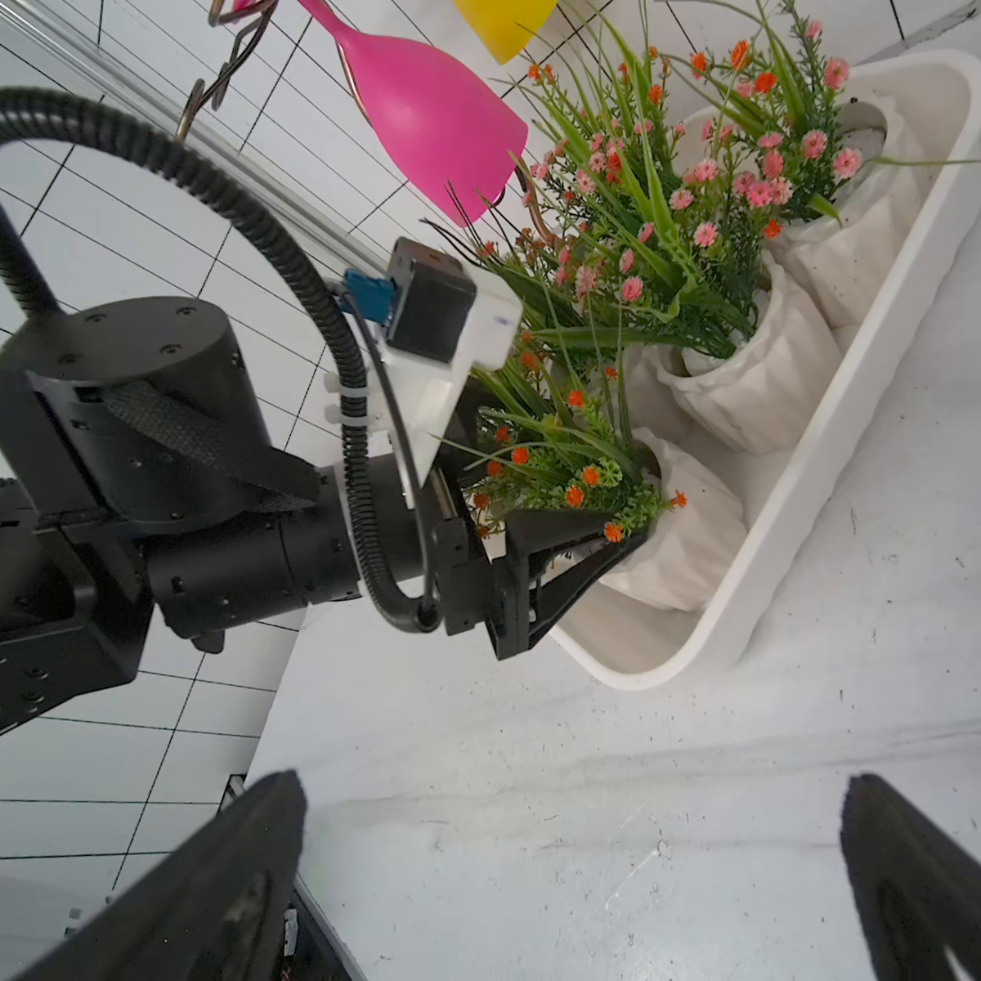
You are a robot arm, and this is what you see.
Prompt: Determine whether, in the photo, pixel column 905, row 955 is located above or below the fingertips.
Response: Below

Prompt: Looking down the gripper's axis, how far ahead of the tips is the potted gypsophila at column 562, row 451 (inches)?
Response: ~7.3 in

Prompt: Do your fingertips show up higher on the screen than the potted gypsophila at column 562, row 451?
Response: No

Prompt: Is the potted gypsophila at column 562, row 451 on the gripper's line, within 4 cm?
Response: Yes

